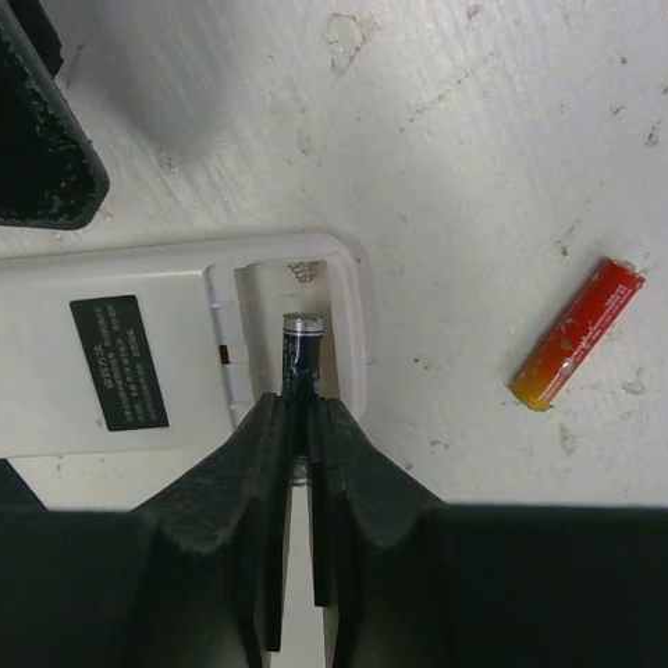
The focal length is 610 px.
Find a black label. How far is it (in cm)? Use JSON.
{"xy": [109, 323], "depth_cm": 14.6}
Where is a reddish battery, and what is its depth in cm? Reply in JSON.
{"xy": [613, 285], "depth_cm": 14.4}
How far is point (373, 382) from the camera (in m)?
0.169
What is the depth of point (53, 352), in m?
0.151
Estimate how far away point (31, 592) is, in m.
0.031
